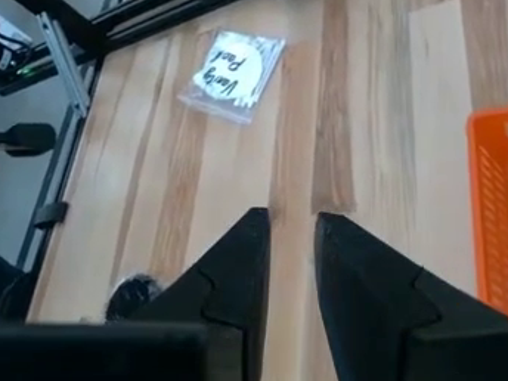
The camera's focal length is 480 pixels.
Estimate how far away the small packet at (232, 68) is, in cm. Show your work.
True span ≈ 9.2 cm
Edges: (212, 114), (247, 36)
Span in pixels = sqrt((247 - 212)^2 + (114 - 36)^2) = 85 px
Depth = focal length * true span / span in pixels = 480 * 9.2 / 85 = 52.0 cm
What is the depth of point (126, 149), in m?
0.586
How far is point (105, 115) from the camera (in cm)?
64.9
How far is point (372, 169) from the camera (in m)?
0.385
